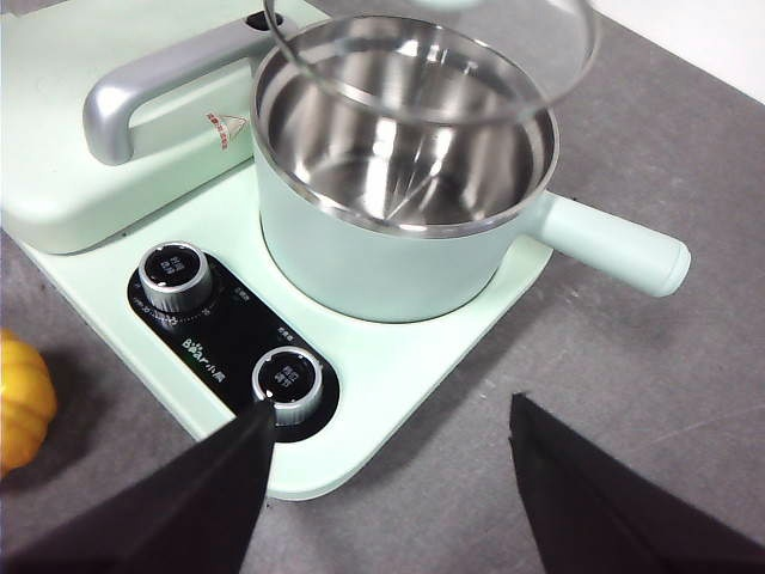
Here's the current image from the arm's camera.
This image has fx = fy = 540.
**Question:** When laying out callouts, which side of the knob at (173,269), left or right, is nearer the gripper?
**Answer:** right

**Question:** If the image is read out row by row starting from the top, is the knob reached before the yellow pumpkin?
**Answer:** yes

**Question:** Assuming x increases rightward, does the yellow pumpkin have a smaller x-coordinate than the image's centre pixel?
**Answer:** yes

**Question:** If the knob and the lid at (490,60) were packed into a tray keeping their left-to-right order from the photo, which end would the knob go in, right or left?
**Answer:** left

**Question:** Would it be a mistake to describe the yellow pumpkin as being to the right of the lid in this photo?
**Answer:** yes

